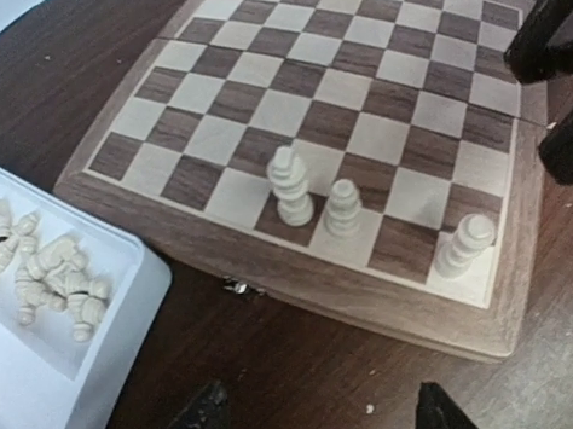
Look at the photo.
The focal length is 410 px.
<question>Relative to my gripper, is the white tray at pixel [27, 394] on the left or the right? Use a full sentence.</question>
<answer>The lateral correction needed for the white tray at pixel [27, 394] is to the left.</answer>
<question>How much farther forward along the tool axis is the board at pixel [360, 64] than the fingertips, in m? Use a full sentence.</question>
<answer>Counting only the direction the gripper points, the board at pixel [360, 64] is ahead of the jaw tips by 0.205 meters.</answer>
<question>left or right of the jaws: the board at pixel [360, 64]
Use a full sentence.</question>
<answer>To bring the tool in line with the board at pixel [360, 64], nudge it right.</answer>
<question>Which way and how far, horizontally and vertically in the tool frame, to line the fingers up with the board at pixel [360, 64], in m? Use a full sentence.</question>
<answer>To center the board at pixel [360, 64] on the tool axis, the gripper moves 0.024 meters to the right and 0.057 meters up.</answer>
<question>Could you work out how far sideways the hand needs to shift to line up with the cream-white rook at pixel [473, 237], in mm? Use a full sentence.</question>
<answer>Measured sideways from the fingers, the position of the cream-white rook at pixel [473, 237] is 59 millimeters to the right.</answer>
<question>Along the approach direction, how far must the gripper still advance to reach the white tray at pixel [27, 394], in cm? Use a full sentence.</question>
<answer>Looking down the gripper's axis, the fingertips are behind the white tray at pixel [27, 394] by 5.4 centimeters.</answer>
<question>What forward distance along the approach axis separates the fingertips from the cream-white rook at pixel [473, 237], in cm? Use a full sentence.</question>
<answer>Moving straight along its axis, the tool tip reaches the level of the cream-white rook at pixel [473, 237] after 6.9 centimeters.</answer>
